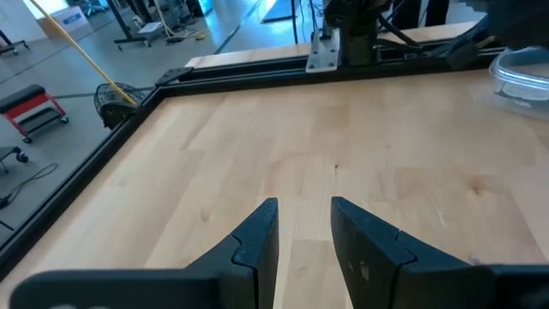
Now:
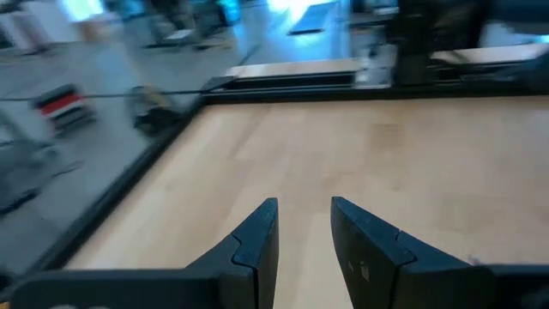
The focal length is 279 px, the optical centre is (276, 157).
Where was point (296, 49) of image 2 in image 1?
[270, 37]
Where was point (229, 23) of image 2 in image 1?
[200, 14]
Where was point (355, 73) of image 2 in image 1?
[308, 57]
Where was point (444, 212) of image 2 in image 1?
[379, 186]
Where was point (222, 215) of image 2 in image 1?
[172, 205]
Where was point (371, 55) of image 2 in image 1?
[321, 38]
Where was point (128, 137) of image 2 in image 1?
[102, 137]
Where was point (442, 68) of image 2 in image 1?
[385, 48]
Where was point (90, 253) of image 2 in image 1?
[40, 254]
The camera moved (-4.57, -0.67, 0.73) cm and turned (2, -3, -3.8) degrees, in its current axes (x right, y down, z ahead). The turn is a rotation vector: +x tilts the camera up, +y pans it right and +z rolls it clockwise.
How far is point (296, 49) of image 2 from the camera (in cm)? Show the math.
In image 1: (270, 37)
Lens distortion: small
Corrected for the turn = (270, 37) rotated by (-2, 3, 3.8) degrees = (292, 49)
Parallax in x = 292 - 296 = -4 px, too small to triangulate
Depth: about 319.1 cm
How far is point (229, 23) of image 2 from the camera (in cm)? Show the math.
In image 1: (200, 14)
Lens distortion: small
Corrected for the turn = (200, 14) rotated by (-2, 3, 3.8) degrees = (226, 24)
Parallax in x = 226 - 229 = -3 px, too small to triangulate
Depth: about 471.7 cm
